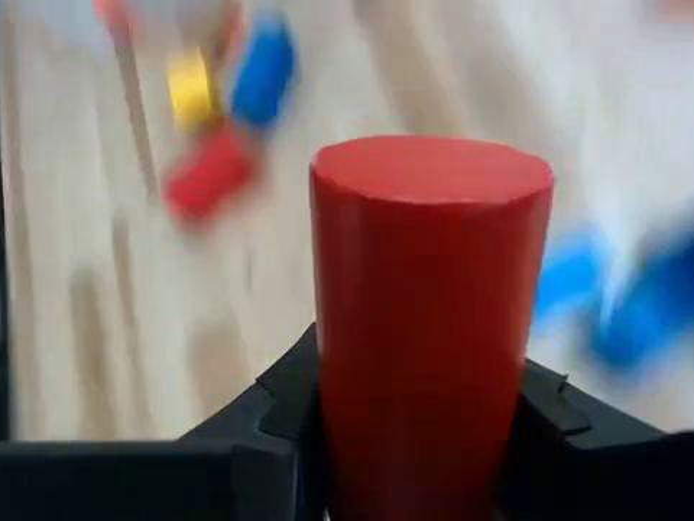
The distance from the camera to the spot at pixel (99, 479) comes out to 4 centimeters.
Relative to the camera, the red block at (430, 313) sits at a depth of 6 centimeters.
The spot at pixel (104, 295) appears at a camera distance of 34 centimeters.
Looking at the spot at pixel (298, 353) and the spot at pixel (31, 196), the camera sits closer to the spot at pixel (298, 353).
In this image, the depth of the spot at pixel (284, 392) is roughly 7 centimeters.
The direct distance between the spot at pixel (284, 392) and the red block at (430, 313) works out to 3 centimeters.
In the real scene, the spot at pixel (99, 479) and the spot at pixel (31, 196) are separated by 42 centimeters, point to point.
The vector from the spot at pixel (298, 353) to the spot at pixel (139, 155) has a length of 32 centimeters.
